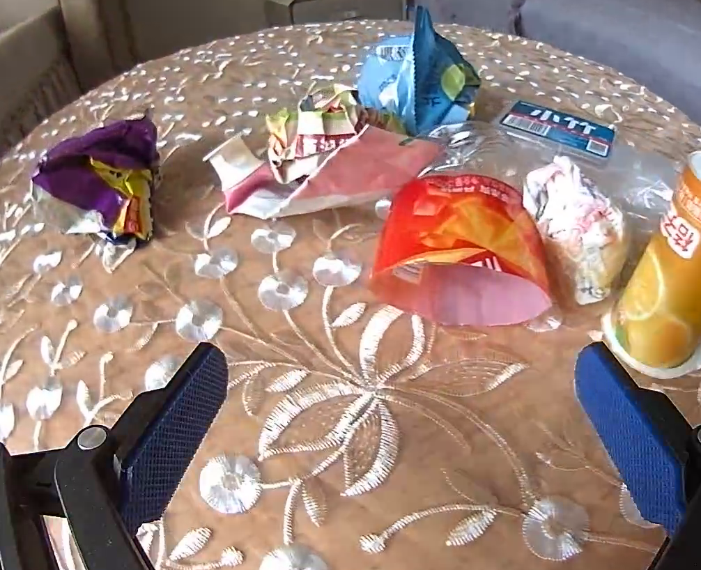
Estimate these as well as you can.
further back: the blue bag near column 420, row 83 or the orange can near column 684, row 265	blue bag
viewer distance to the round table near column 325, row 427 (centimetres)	15.8
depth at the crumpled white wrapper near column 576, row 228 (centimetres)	15.7
